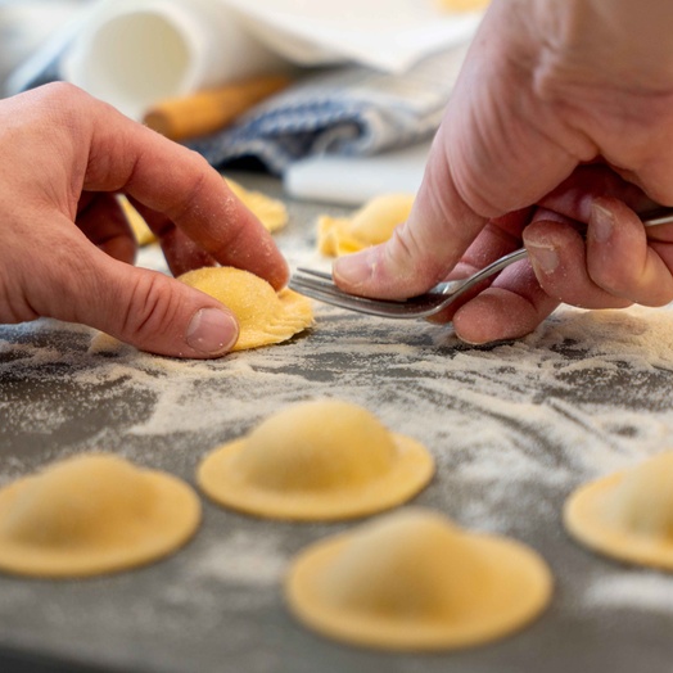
<question>What's the distance from my viewpoint to the yellow pasta dough at pixel (x=416, y=583)?</question>
<answer>Approx. 45.3 cm.</answer>
<question>distance camera the blue and white striped cloth at pixel (x=340, y=114)</question>
<answer>Approx. 86.2 cm.</answer>
<question>Which is farther out, the surface at (x=113, y=415) or the wooden rolling pin?</question>
<answer>The wooden rolling pin.</answer>
